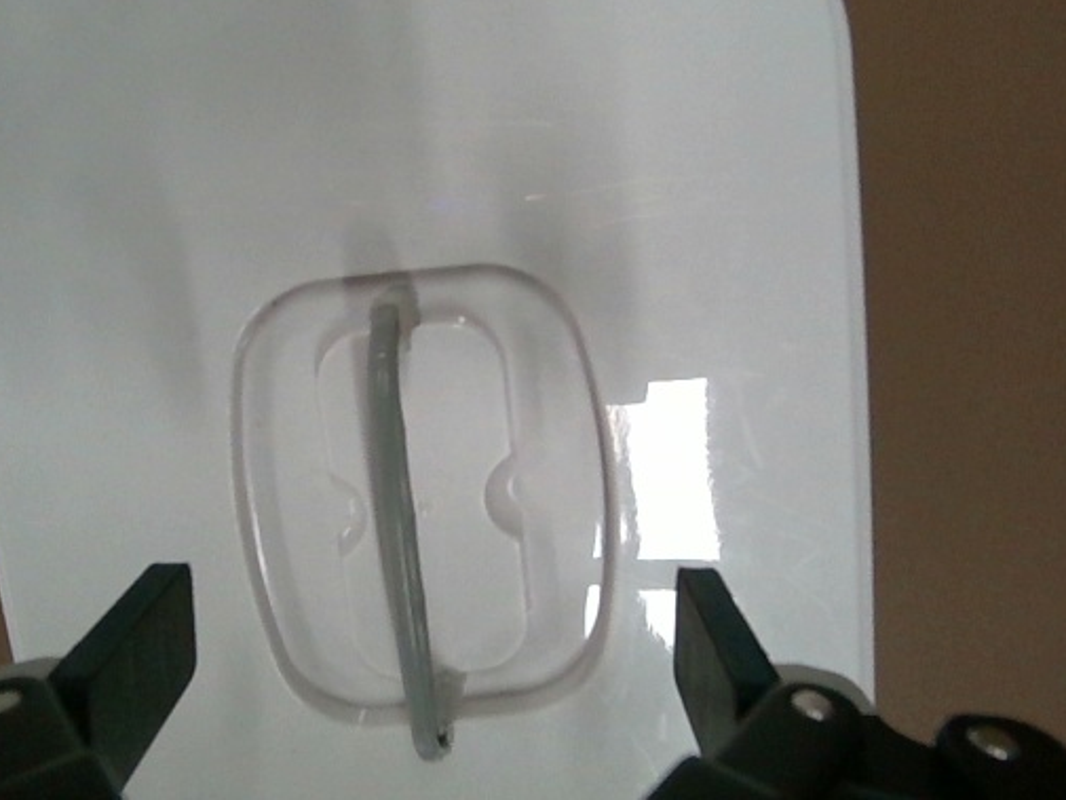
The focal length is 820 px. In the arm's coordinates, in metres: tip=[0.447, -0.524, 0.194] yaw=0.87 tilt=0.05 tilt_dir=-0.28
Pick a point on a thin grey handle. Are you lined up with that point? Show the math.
Thin grey handle: at (397, 507)
Spot straight below the gripper: (443, 496)
Error right in the image: about -0.012 m
Error up in the image: about -0.003 m
Image right, in the arm's axes = (cos(yaw), sin(yaw)) = (cos(0.87), sin(0.87)) = (0.645, 0.764)
Image up, in the arm's axes = (-sin(yaw), cos(yaw)) = (-0.764, 0.645)
Move = error right * image right + error up * image up = -0.012 * (0.645, 0.764) + (-0.003) * (-0.764, 0.645) = (-0.005, -0.011) m
New position = tip + move = (0.447, -0.524) + (-0.005, -0.011) = (0.442, -0.535) m
Length of the move = sqrt((-0.005)^2 + (-0.011)^2) = 0.012 m
Lined up (within 0.02 m)? 0.012 < 0.02, so yes
